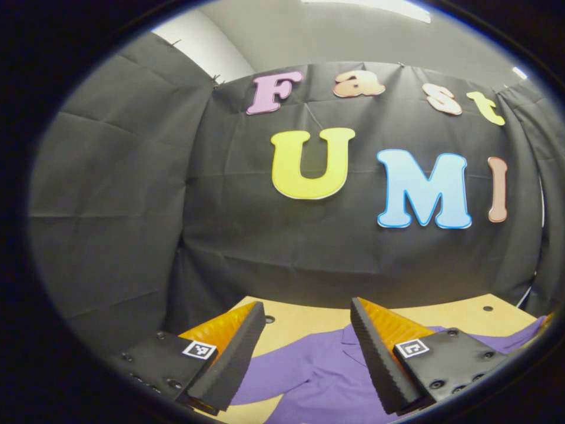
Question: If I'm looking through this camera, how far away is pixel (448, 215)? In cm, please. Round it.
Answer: 50 cm

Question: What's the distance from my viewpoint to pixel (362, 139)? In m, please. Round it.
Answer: 0.68 m

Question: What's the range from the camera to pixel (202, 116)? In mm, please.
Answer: 1050 mm

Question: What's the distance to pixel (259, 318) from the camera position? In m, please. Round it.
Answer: 0.13 m

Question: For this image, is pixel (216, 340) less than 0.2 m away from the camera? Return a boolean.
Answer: True

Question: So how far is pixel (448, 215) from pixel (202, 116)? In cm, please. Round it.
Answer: 151 cm

